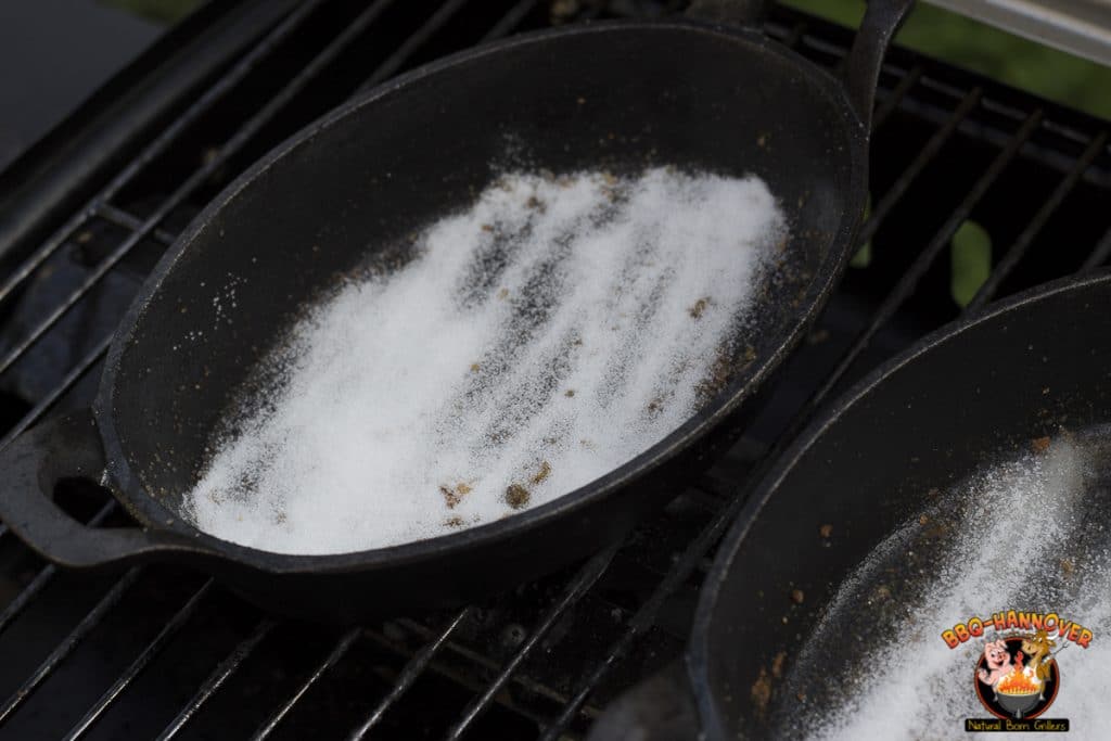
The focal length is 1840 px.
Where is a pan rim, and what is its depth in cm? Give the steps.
Position in the image: (576, 496)
Opposite edges: (116, 490), (866, 151)
Span in the image = √((866 − 116)² + (490 − 151)²) = 823 px
Real span ≈ 25.5 cm
Depth = focal length × real span ÷ span in the image = 1840 × 25.5 ÷ 823 = 57.0 cm
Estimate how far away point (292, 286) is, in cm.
68.1
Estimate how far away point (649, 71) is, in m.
0.709
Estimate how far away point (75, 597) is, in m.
0.669
